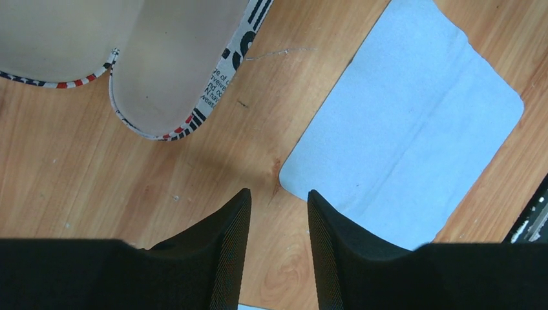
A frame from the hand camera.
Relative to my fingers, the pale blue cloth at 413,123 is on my right.
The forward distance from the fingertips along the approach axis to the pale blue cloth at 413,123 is 54 mm.
